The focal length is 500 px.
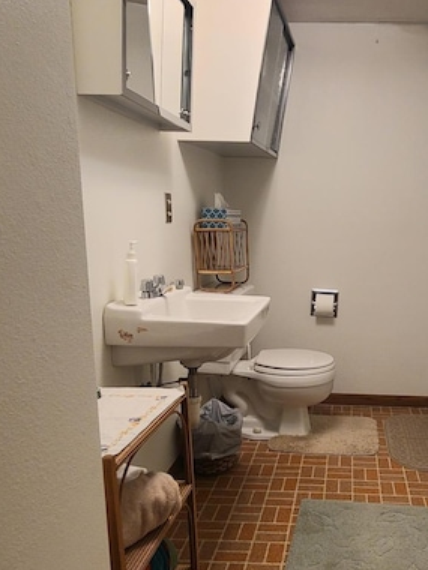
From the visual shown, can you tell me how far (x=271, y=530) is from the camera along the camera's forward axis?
198 centimetres

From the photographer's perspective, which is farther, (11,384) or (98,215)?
(98,215)

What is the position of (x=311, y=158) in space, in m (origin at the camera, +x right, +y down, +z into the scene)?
(0.64, -0.77, 3.17)

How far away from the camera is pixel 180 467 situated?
2.47m

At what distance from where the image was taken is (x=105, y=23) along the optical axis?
5.14 ft

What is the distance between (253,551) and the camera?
1.86m

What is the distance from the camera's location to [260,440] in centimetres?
281

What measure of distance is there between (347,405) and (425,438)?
0.66 meters

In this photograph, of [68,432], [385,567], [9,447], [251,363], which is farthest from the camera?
[251,363]

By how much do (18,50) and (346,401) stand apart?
2.96 metres

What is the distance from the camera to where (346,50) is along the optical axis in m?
3.05

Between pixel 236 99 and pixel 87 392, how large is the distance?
1.86 m

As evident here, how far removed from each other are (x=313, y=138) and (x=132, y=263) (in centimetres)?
174

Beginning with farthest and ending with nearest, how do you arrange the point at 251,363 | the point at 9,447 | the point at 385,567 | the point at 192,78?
the point at 251,363 > the point at 192,78 > the point at 385,567 > the point at 9,447

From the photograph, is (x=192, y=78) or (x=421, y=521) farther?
(x=192, y=78)

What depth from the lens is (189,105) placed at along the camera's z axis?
2220 mm

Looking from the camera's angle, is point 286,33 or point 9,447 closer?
point 9,447

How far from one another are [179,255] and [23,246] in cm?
177

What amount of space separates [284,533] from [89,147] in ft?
5.23

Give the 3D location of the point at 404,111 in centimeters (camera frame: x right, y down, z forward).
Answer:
(118, -104, 299)

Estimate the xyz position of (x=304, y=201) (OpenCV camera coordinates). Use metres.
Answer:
(0.61, -0.51, 3.21)

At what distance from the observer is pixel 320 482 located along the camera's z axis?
7.60 feet

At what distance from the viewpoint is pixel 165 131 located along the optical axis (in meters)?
2.27
